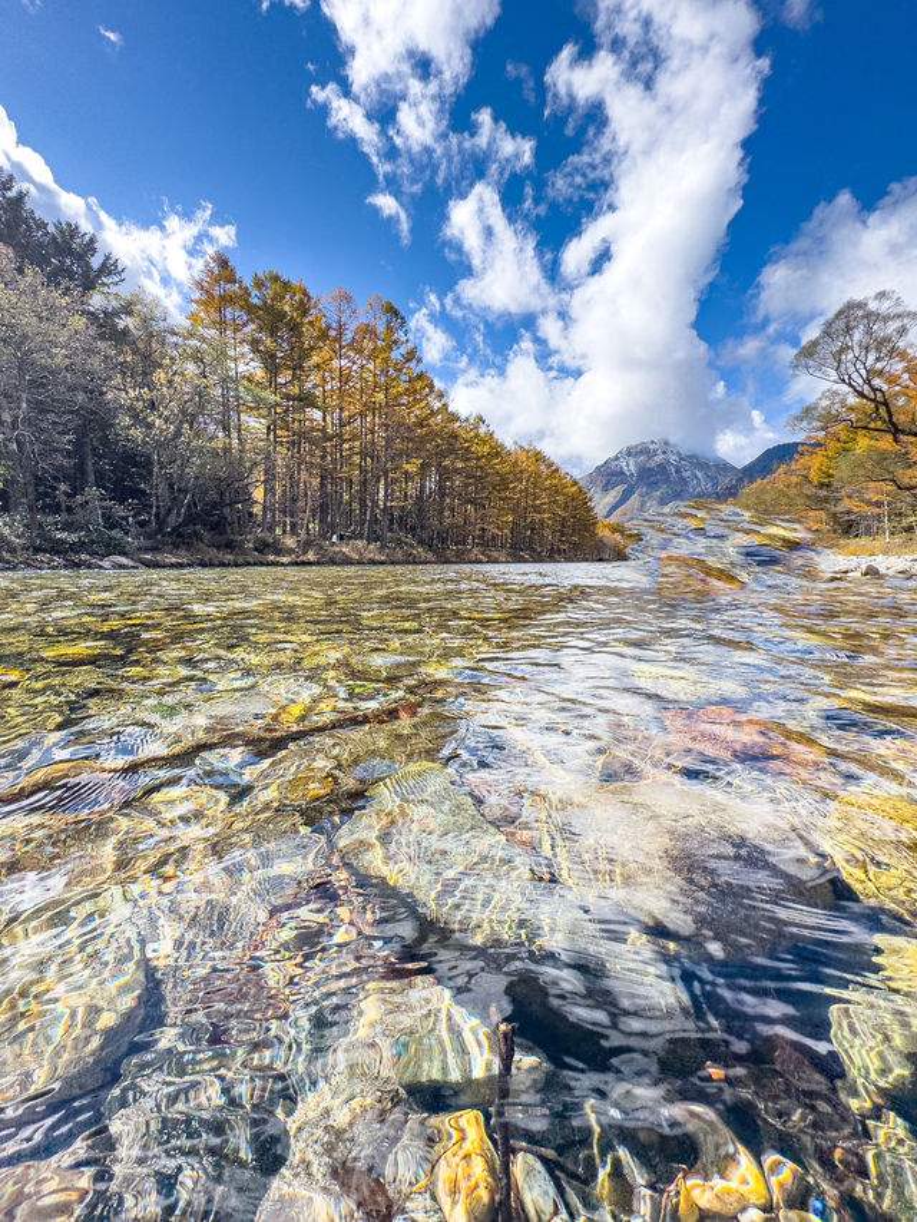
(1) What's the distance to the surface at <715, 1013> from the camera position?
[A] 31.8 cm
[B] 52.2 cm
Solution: [A] 31.8 cm
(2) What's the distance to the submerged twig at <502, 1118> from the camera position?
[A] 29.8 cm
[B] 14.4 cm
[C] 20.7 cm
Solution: [A] 29.8 cm
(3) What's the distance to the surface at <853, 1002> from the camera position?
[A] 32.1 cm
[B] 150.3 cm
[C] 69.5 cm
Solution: [A] 32.1 cm
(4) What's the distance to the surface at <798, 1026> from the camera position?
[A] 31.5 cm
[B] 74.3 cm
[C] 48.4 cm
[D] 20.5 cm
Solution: [A] 31.5 cm
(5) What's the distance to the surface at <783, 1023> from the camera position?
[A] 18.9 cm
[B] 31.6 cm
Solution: [B] 31.6 cm
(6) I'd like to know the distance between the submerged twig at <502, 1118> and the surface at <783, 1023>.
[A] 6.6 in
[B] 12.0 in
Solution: [A] 6.6 in
